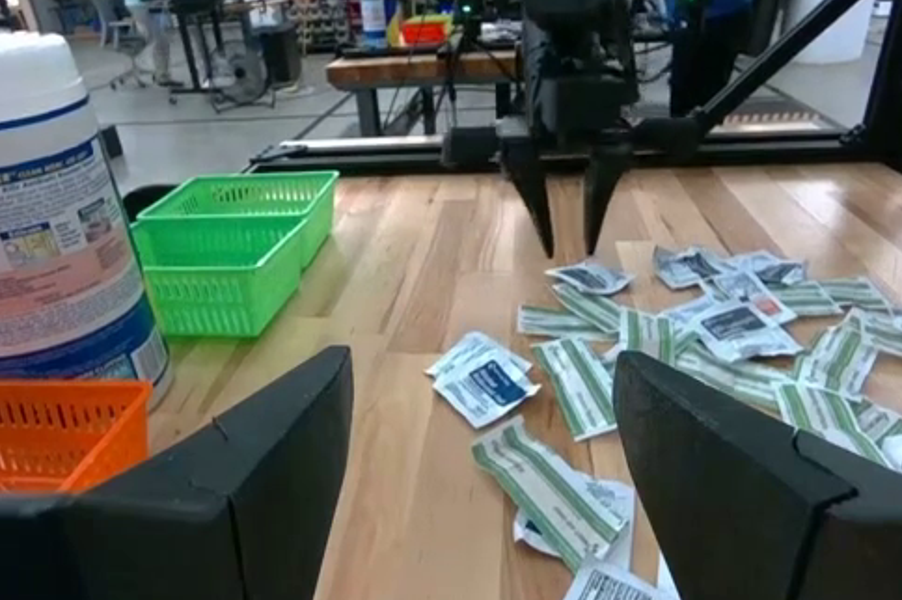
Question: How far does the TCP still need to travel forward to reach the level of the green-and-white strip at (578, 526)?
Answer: 12.3cm

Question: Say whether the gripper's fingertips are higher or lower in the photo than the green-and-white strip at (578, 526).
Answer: higher

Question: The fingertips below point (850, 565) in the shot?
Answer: no

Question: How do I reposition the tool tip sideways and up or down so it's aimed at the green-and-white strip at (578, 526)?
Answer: right by 5.2cm, then down by 14.4cm

